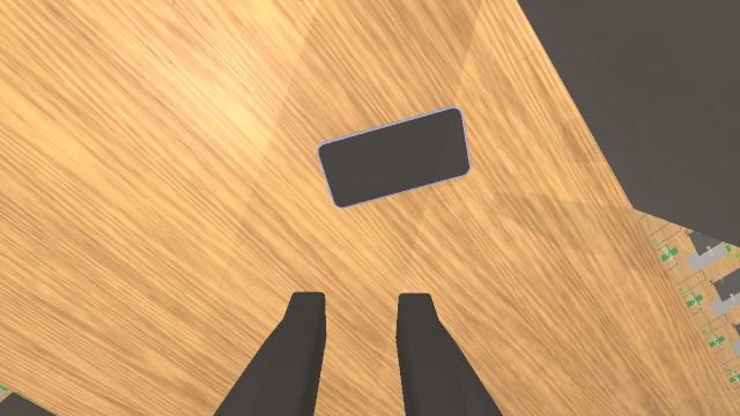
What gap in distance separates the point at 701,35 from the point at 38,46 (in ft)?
2.92

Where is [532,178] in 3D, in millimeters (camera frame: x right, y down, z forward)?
(185, -34, 333)

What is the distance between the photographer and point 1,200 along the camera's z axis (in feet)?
1.04

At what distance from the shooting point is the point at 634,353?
427 millimetres

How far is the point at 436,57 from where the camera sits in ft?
0.94

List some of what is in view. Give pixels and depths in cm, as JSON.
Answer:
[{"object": "phone", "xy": [396, 157], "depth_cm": 31.0}]

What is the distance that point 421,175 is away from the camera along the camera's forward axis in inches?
12.51

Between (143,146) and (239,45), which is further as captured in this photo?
(143,146)

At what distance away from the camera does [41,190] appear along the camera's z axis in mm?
314

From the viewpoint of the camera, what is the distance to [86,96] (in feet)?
0.94

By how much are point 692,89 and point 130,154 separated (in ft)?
3.00

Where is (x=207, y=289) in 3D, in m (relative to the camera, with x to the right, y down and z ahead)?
(-0.201, 0.101, 0.362)

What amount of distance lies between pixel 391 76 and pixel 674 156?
0.82 metres

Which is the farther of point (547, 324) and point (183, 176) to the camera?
point (547, 324)

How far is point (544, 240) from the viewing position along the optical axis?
0.36 meters

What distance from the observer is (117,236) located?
0.34 meters

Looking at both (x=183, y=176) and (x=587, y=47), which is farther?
(x=587, y=47)

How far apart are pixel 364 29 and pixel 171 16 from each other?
177 millimetres
